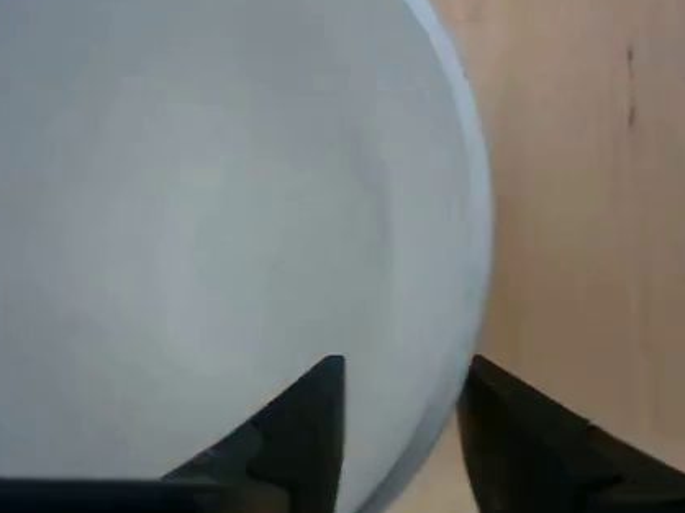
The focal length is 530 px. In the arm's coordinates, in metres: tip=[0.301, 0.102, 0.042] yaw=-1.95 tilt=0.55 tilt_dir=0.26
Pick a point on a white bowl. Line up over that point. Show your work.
White bowl: pixel (192, 215)
Spot straight below the gripper: (449, 361)
Error right in the image ≈ -0.074 m
Error up in the image ≈ 0.046 m
Image right, in the arm's axes = (cos(yaw), sin(yaw)) = (cos(-1.95), sin(-1.95)) = (-0.370, -0.929)
Image up, in the arm's axes = (-sin(yaw), cos(yaw)) = (0.929, -0.370)
Move = error right × image right + error up × image up = -0.074 × (-0.370, -0.929) + 0.046 × (0.929, -0.370) = (0.070, 0.052) m
New position = tip + move = (0.301, 0.102) + (0.070, 0.052) = (0.371, 0.154) m
Distance to move = √(0.070² + 0.052²) = 0.087 m
Lined up to begin with (within 0.02 m)? 0.087 ≥ 0.02, so no
